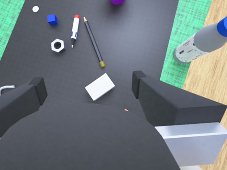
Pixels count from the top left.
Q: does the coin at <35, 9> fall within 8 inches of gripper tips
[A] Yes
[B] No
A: B
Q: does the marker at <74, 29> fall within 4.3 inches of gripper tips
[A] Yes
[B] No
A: B
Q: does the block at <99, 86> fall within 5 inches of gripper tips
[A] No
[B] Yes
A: A
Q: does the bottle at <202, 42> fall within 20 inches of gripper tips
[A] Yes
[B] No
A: A
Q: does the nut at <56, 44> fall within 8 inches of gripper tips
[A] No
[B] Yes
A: A
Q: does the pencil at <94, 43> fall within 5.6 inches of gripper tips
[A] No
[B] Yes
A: A
